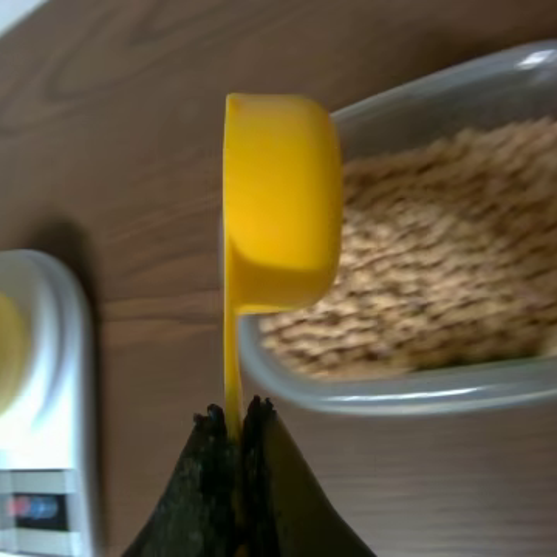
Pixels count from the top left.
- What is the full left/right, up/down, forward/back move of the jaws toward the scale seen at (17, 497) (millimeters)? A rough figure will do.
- 143 mm left / 209 mm down / 175 mm forward
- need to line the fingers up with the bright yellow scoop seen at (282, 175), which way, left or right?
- right
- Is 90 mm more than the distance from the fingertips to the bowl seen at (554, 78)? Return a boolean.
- false
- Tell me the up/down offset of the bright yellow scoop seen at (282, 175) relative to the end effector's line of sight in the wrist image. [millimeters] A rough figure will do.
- 45 mm up
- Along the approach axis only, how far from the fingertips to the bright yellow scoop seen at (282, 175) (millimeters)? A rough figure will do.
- about 40 mm
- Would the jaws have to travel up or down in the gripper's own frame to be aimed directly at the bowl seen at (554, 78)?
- up
